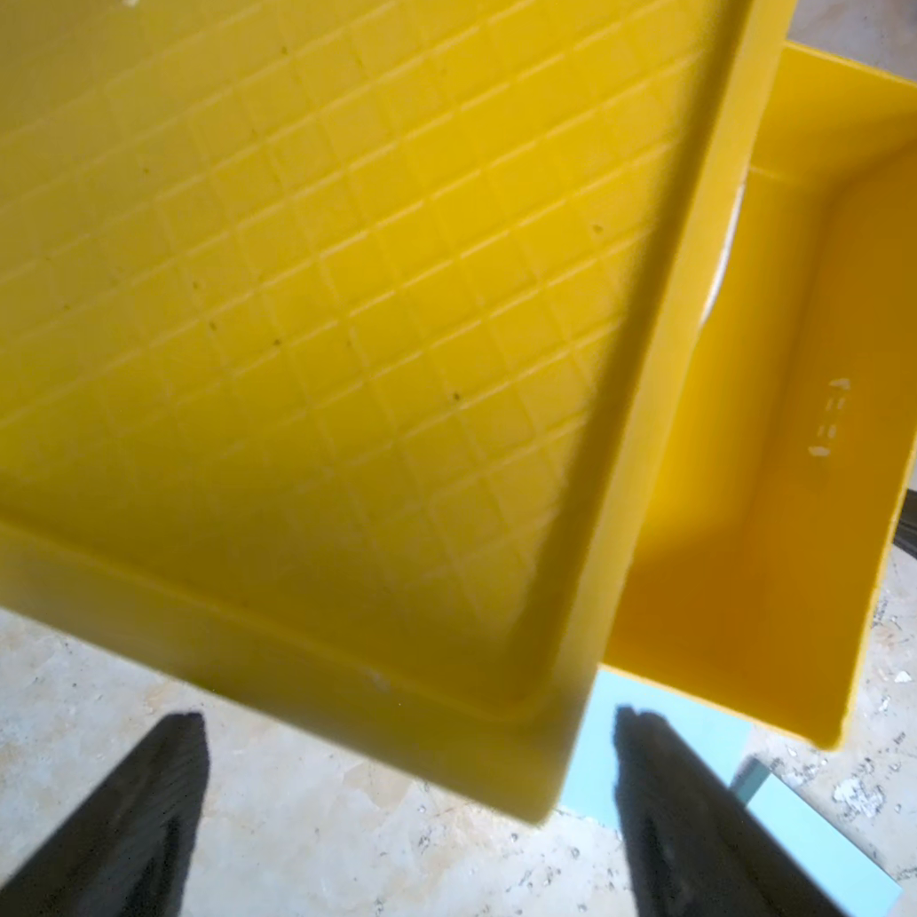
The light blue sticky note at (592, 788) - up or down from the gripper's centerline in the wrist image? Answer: down
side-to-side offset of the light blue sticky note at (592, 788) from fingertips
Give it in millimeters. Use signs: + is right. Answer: 85
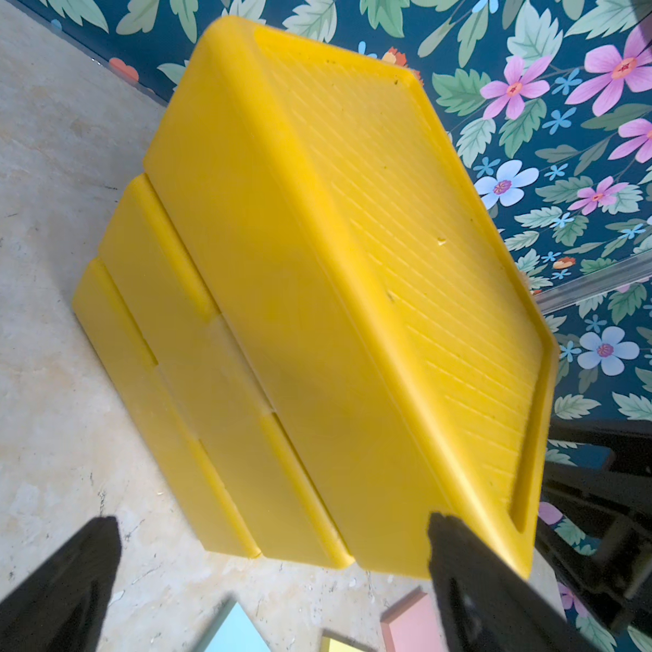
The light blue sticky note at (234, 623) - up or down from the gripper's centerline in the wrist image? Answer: down
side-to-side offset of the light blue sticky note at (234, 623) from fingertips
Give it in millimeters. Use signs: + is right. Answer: -34
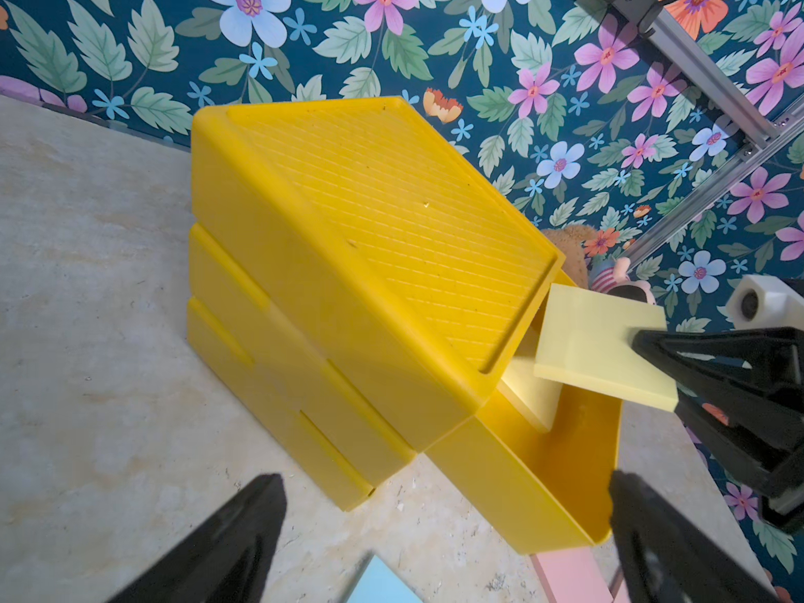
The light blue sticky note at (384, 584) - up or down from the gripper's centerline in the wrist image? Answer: down
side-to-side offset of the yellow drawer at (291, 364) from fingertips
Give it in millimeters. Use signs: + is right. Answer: -106
